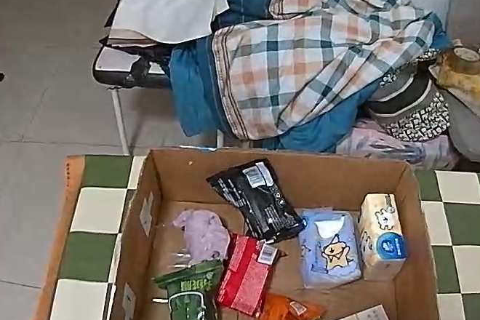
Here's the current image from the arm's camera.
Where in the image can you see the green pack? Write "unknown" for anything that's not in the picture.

(189, 313)

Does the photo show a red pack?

Yes

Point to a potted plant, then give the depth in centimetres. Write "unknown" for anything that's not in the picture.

unknown

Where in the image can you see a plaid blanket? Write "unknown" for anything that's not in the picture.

(300, 61)

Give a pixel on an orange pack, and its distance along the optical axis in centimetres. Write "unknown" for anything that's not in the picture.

(283, 316), 47 centimeters

